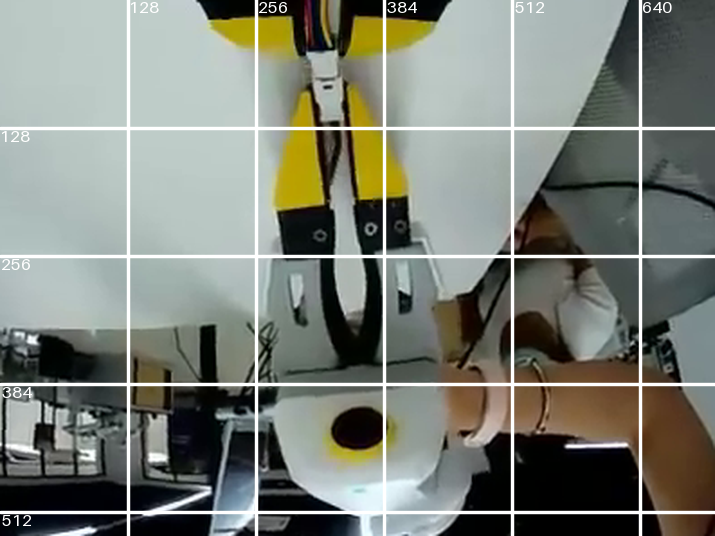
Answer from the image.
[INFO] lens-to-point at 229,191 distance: 10.7in.
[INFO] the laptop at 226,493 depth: 20.5in.
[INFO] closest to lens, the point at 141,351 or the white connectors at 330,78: The white connectors at 330,78.
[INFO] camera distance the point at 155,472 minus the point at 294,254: 184.2in.
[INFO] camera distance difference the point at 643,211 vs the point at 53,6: 5.4in.
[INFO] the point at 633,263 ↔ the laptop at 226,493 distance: 25.1in.
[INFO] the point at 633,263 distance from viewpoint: 10.6in.
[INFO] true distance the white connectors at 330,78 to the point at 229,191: 6.8in.
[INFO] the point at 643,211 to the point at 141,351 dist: 191.4in.
